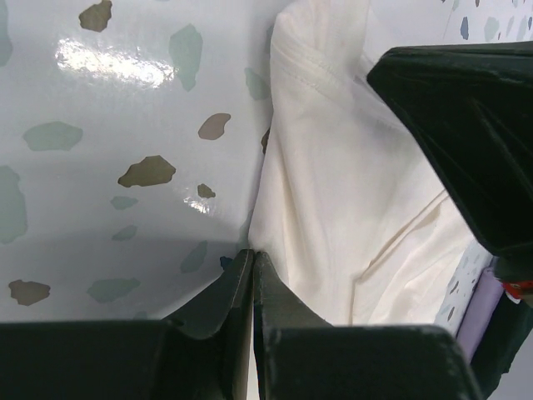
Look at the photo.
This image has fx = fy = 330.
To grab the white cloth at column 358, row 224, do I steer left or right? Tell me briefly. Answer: Confirmed: right.
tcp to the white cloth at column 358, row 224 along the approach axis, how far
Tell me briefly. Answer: 3.4 cm ahead.
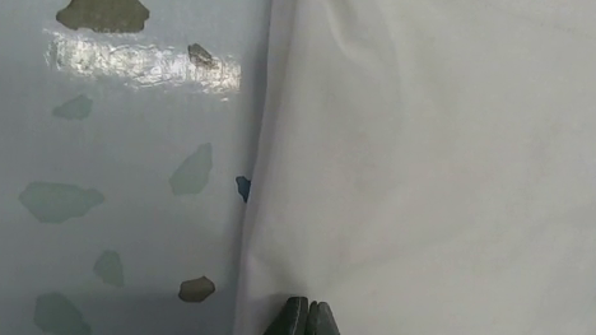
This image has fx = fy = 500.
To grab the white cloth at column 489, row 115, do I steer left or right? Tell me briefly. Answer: Confirmed: right.
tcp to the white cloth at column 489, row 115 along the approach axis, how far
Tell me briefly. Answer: 6.5 cm ahead.
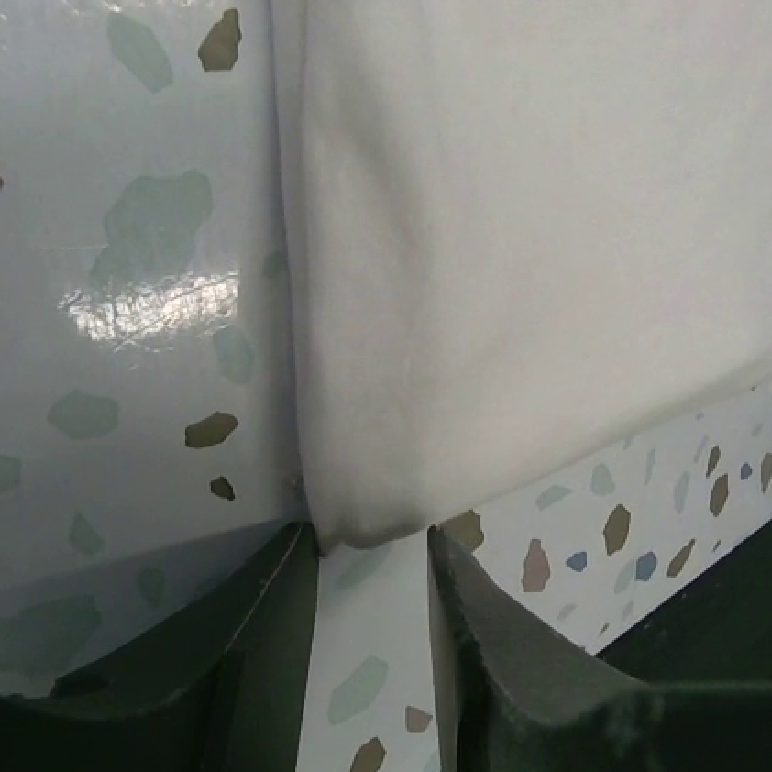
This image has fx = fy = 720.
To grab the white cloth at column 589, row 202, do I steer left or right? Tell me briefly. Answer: Confirmed: right.
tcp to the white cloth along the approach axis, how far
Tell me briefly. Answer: 6.4 cm ahead.
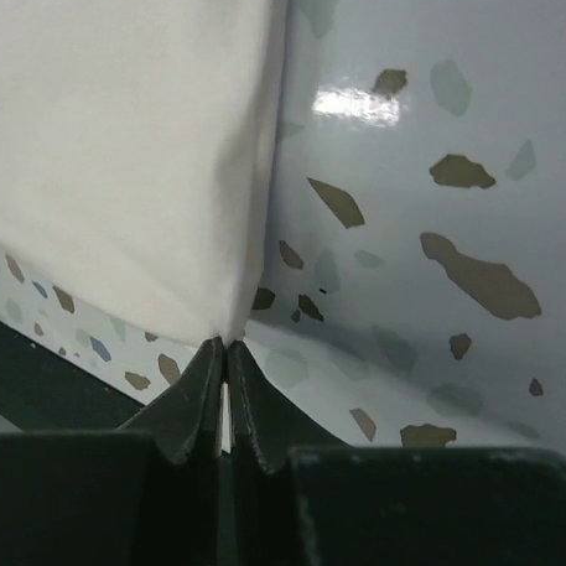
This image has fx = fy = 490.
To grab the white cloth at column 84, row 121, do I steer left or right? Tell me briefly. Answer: Confirmed: left.
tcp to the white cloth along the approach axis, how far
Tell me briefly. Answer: 6.5 cm ahead.
